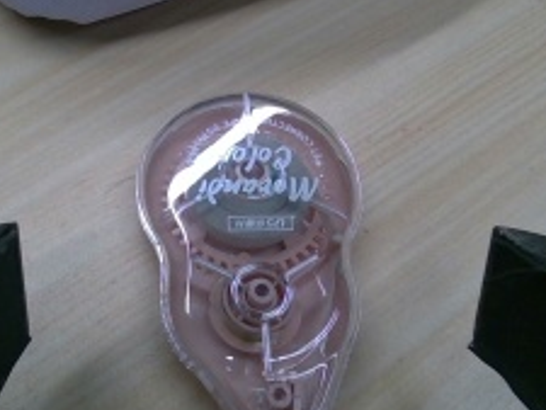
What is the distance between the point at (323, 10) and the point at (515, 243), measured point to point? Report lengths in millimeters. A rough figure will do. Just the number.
114
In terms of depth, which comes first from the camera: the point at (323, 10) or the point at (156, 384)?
point at (156, 384)
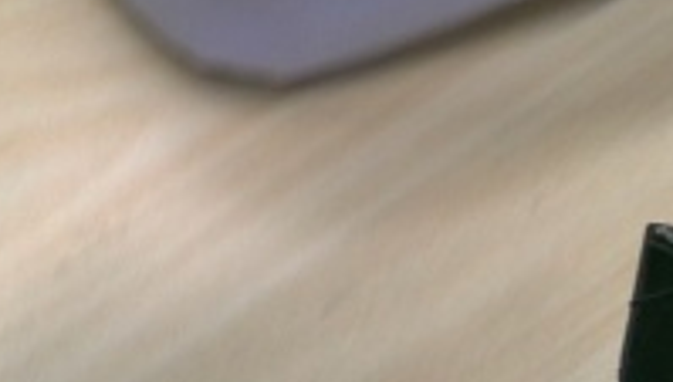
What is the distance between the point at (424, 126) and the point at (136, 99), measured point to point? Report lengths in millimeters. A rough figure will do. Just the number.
64
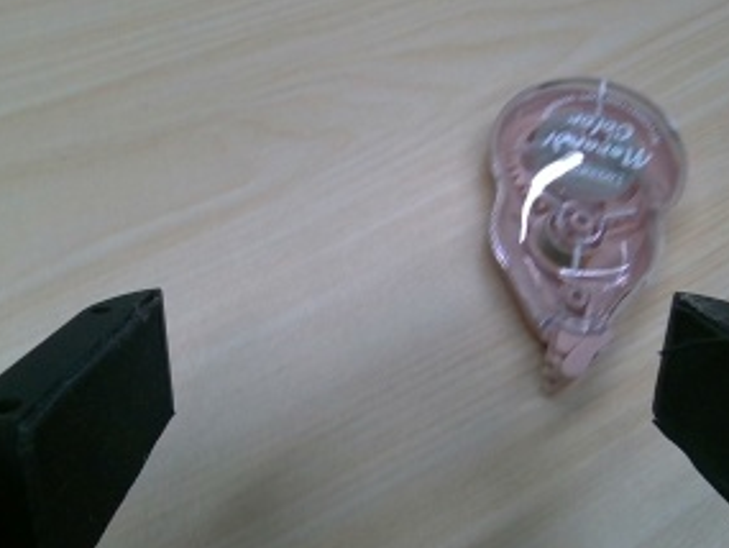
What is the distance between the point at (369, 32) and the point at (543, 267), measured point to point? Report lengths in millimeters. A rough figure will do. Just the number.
107
